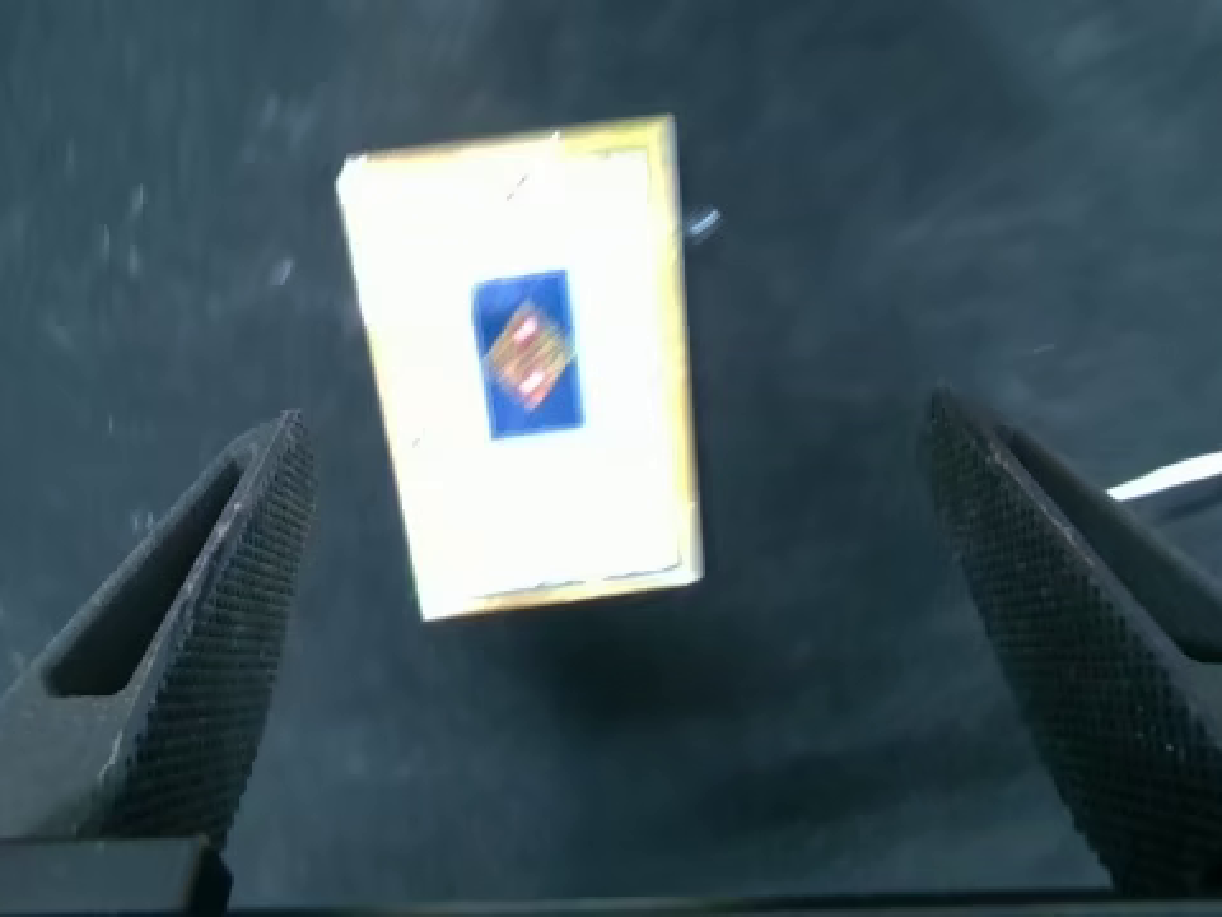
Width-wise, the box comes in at 6 centimetres.
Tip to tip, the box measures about 10 centimetres.
